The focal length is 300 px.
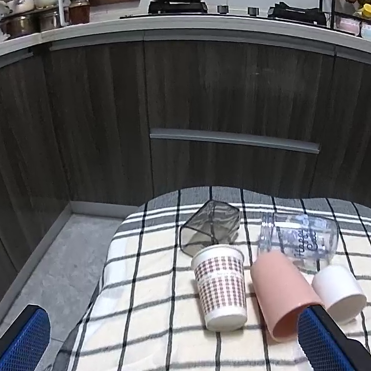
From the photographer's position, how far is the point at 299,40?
0.786 metres

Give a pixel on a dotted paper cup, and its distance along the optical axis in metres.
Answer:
(220, 293), 0.335 metres

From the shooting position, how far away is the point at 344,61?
0.787 metres

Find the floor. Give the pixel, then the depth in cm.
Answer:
[63,281], 99.3 cm

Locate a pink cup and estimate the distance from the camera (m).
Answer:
(283, 298), 0.315 m

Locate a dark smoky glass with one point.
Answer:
(208, 226)

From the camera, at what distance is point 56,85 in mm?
980

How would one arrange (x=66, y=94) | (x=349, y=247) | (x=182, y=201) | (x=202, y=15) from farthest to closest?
1. (x=66, y=94)
2. (x=202, y=15)
3. (x=182, y=201)
4. (x=349, y=247)

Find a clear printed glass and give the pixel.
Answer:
(300, 240)

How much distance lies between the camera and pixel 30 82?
2.914ft

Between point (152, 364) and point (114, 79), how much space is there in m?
0.875

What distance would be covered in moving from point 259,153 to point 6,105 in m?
0.835

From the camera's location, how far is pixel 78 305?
909 mm

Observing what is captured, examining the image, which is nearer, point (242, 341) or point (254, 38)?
point (242, 341)

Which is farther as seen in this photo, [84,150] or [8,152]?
[84,150]

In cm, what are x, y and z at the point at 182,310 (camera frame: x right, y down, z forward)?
(-0.2, 16.3, 37.2)

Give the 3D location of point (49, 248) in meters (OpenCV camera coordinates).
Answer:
(-0.559, 0.250, 1.133)

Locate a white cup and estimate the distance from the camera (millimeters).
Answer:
[338,293], 320 millimeters

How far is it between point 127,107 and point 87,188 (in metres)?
0.412

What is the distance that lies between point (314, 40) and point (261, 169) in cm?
48.2

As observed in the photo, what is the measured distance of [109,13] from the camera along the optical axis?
130.6 centimetres

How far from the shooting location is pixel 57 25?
1.209m

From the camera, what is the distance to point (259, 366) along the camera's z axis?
301 mm
